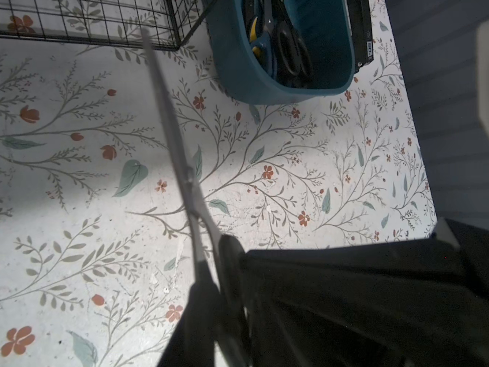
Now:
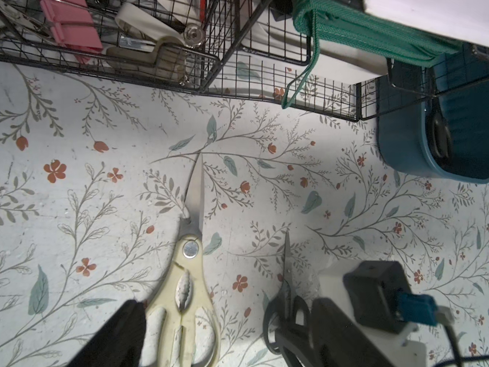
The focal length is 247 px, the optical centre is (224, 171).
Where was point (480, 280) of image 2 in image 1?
[369, 197]
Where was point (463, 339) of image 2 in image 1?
hidden
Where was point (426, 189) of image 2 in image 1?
[294, 117]
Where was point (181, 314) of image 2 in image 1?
out of view
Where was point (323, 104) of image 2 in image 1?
[118, 32]
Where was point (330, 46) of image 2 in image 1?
out of view
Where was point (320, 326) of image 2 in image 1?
on the gripper
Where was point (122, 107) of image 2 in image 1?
out of view
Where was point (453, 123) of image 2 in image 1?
[307, 34]
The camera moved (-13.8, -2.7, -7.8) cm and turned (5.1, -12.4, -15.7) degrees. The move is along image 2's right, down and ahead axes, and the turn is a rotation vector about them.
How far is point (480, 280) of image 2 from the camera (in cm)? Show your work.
Same point in image 1: (369, 197)
Lens distortion: small, but non-square pixels can throw off triangulation
Depth by eye ~ 40.3 cm
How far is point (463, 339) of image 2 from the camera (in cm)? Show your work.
Same point in image 1: hidden, so can't triangulate
Depth by eye ~ 37.7 cm
